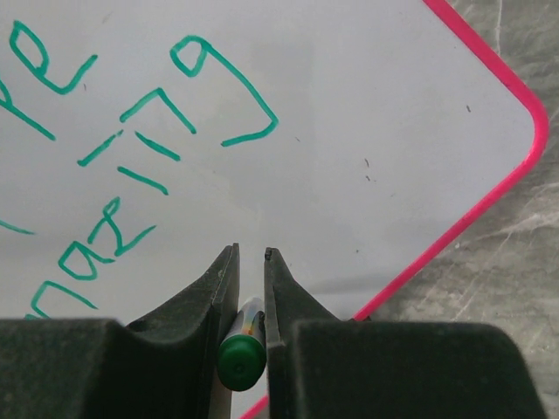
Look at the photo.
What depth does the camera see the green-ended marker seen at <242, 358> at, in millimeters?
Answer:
81 mm
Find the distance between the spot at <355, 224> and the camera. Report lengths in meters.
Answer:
0.198 m
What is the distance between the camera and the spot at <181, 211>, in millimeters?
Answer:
197 mm
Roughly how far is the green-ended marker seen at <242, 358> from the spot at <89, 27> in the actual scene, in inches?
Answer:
6.4 in
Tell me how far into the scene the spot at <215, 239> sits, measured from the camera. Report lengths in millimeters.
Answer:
202 mm
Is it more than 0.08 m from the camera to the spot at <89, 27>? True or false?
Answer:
True
